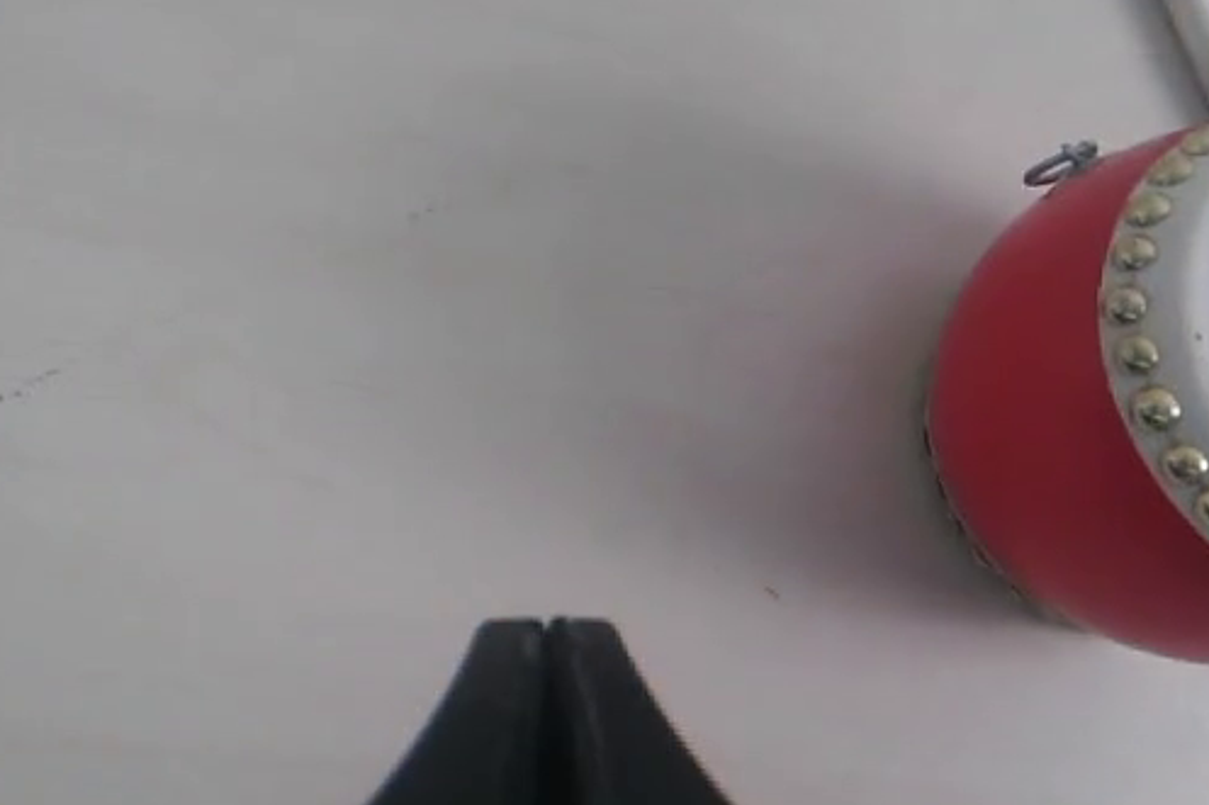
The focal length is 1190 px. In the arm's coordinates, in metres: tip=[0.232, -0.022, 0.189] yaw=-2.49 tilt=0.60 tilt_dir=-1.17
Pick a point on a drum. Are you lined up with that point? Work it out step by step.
Drum: pixel (1129, 407)
Where the gripper would land if lowered vertically: (422, 672)
Offset right in the picture ≈ 0.149 m
Offset up in the picture ≈ 0.059 m
Picture right, in the arm's axes = (cos(yaw), sin(yaw)) = (cos(-2.49), sin(-2.49)) = (-0.795, -0.606)
Picture up, in the arm's axes = (-sin(yaw), cos(yaw)) = (0.606, -0.795)
Move = offset right × picture right + offset up × picture up = 0.149 × (-0.795, -0.606) + 0.059 × (0.606, -0.795) = (-0.083, -0.137) m
Goal = tip + move = (0.232, -0.022) + (-0.083, -0.137) = (0.149, -0.159) m
Distance to move = √((-0.083)² + (-0.137)²) = 0.160 m
Lined up (within 0.02 m)? 0.160 ≥ 0.02, so no
